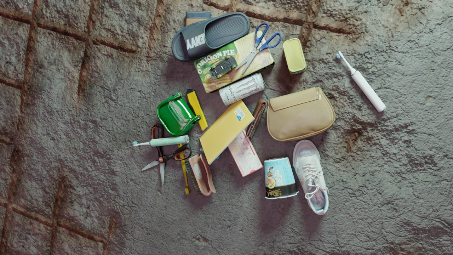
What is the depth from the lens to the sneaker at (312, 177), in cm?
101.9
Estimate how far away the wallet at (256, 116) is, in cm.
103.1
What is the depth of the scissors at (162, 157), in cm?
116.0
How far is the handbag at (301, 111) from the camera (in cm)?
100.4
